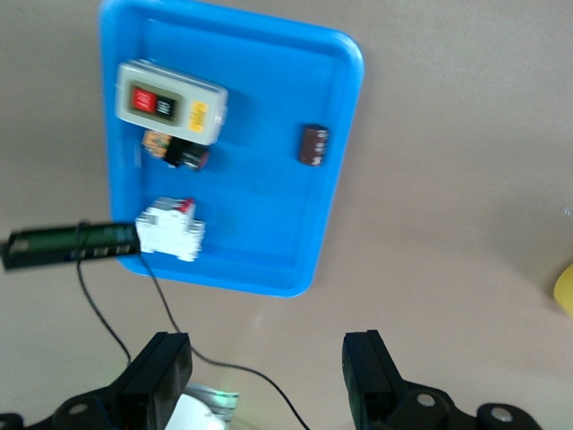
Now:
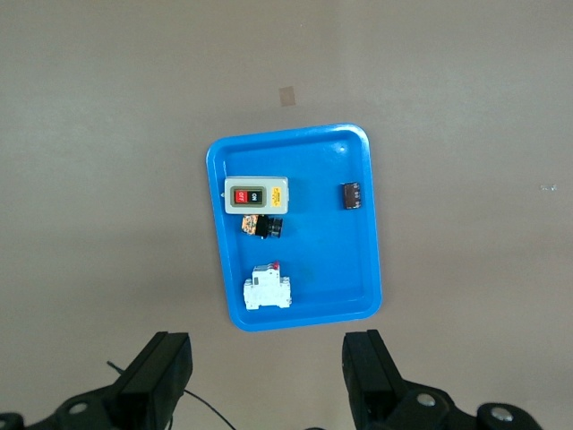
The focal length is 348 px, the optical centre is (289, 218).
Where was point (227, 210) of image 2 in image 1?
[119, 115]
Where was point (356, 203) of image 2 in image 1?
[315, 159]
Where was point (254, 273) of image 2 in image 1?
[153, 210]
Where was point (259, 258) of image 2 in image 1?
[167, 187]
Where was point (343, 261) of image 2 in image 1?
[278, 223]
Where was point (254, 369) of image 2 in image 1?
[142, 308]
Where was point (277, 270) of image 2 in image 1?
[184, 214]
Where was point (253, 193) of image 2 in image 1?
[164, 100]
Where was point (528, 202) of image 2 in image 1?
[537, 222]
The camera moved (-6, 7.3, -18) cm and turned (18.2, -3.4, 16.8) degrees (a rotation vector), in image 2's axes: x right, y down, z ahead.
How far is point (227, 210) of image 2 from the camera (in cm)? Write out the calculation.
Same point in image 1: (119, 115)
Lens distortion: small
Without the rotation = (119, 115) rotated by (-18.2, 3.4, -16.8) degrees = (141, 276)
Parallax in x = 141 - 227 = -86 px
Pixels from centre = 141 - 289 = -148 px
Depth = (focal length * move right - pixels from centre * move ahead) / parallax = (348 * (-6) - (-148) * (-18)) / (-86) = (-2088 - 2664) / (-86) = -4752 / (-86) = 55.3 cm
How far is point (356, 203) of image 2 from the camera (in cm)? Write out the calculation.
Same point in image 1: (315, 159)
Lens distortion: small
Without the rotation = (315, 159) rotated by (-18.2, 3.4, -16.8) degrees = (334, 261)
Parallax in y = 261 - 203 = 58 px
Pixels from centre = 261 - 218 = 43 px
Depth = (focal length * move down - pixels from centre * move ahead) / parallax = (348 * 7.3 - 43 * (-18)) / 58 = (2540.4 - (-774)) / 58 = 3314.4 / 58 = 57.1 cm
